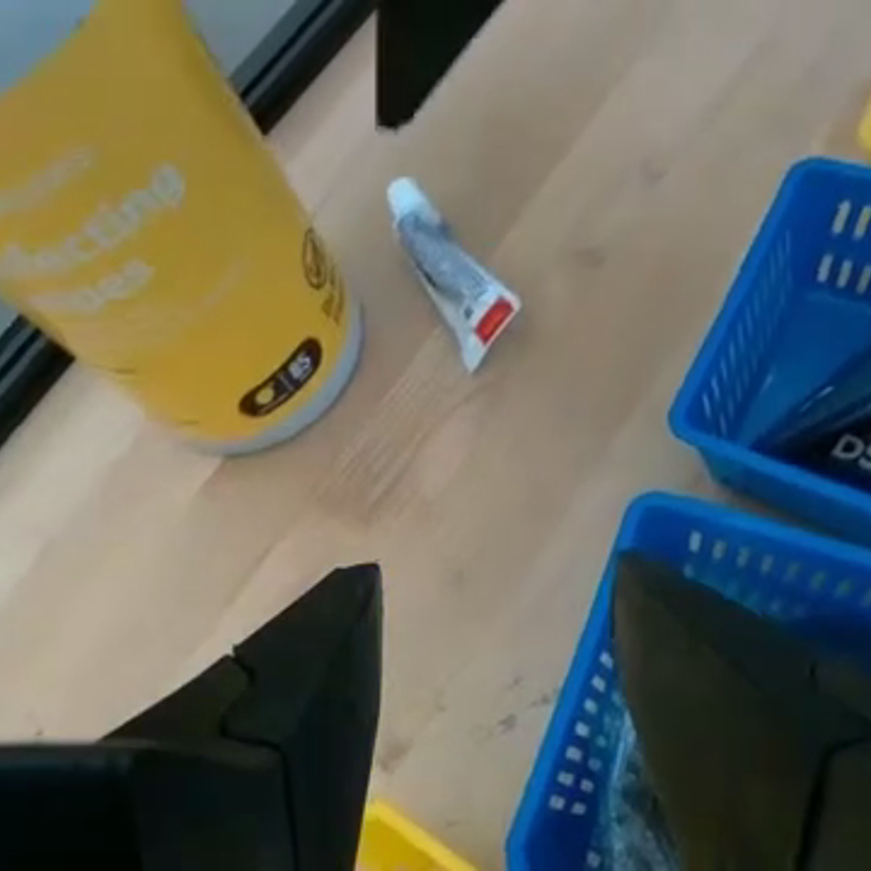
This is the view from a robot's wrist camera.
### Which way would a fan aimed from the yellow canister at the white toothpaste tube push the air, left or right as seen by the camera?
right

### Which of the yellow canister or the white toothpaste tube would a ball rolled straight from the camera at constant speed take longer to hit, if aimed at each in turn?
the white toothpaste tube

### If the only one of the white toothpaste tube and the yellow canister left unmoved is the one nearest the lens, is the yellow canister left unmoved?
yes

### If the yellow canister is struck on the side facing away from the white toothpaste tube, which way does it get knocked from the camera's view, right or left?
right

